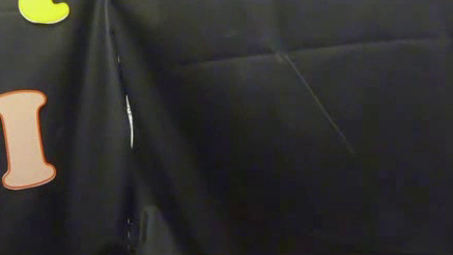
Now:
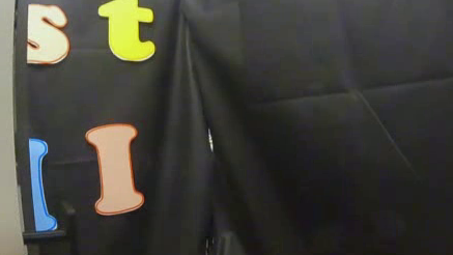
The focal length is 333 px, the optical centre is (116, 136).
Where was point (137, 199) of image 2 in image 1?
[48, 172]
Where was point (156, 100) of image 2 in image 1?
[69, 65]
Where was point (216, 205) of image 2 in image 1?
[135, 178]
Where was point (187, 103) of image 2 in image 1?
[102, 68]
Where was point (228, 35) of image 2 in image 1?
out of view
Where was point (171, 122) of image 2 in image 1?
[86, 89]
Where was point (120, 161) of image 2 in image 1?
[28, 131]
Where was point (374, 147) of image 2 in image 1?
[306, 114]
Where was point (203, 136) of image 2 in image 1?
[121, 103]
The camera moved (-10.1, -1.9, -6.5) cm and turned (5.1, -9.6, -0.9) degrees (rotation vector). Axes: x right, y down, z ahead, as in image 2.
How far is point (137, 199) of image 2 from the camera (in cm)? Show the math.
In image 1: (48, 172)
Lens distortion: too large to triangulate
Depth by eye ≈ 98.3 cm
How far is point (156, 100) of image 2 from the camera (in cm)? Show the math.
In image 1: (69, 65)
Lens distortion: too large to triangulate
Depth by eye ≈ 103.0 cm
